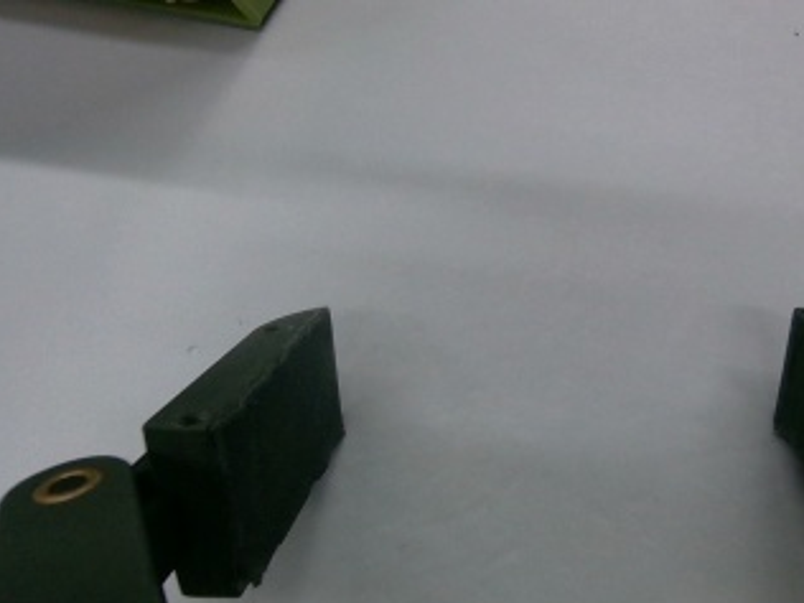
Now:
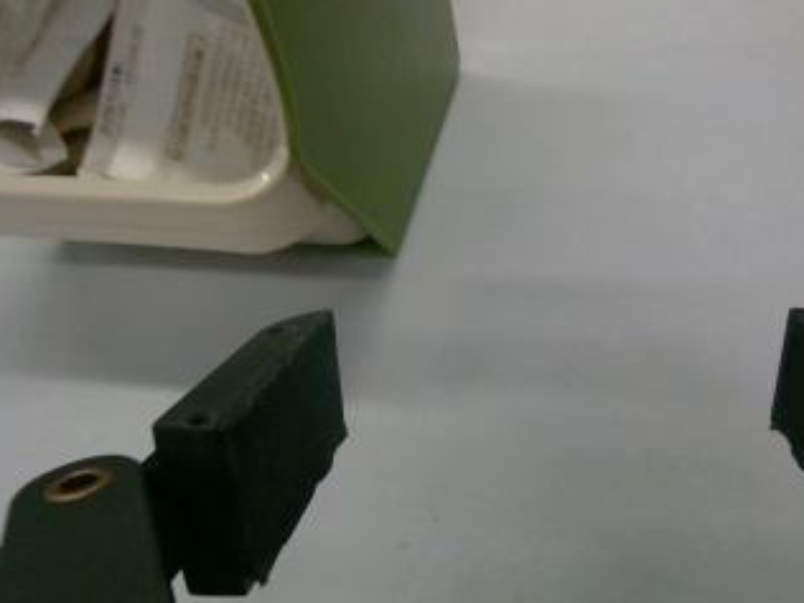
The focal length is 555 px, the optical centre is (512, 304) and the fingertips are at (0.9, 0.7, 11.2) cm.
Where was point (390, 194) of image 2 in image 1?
out of view
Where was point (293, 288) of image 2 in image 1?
[134, 56]
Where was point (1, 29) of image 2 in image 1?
out of view
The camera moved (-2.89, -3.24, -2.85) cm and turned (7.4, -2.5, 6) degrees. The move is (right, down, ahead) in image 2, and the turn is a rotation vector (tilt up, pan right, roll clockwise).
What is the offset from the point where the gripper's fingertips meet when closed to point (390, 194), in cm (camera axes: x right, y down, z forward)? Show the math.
In image 1: out of view, so can't triangulate
Depth ≈ 18.2 cm
Right of the camera = (x - centre x) · depth / focal length = (390 - 512) · 18.2 / 555 = -4.0 cm
Down from the camera = (y - centre y) · depth / focal length = (194 - 304) · 18.2 / 555 = -3.6 cm
Offset = (right, down, depth) - fingertips = (-4.0, -3.6, 18.2) - (0.9, 0.7, 11.2) = (-4.9, -4.3, 7.0) cm
Would closing now pinch that exact spot? no
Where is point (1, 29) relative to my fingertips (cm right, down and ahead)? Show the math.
In image 1: out of view, so can't triangulate
Depth ≈ 13.6 cm
Right of the camera = (x - centre x) · depth / focal length = (1 - 512) · 13.6 / 555 = -12.5 cm
Down from the camera = (y - centre y) · depth / focal length = (29 - 304) · 13.6 / 555 = -6.7 cm
Offset = (right, down, depth) - fingertips = (-12.5, -6.7, 13.6) - (0.9, 0.7, 11.2) = (-13.4, -7.4, 2.4) cm
Would closing now pinch that exact spot? no
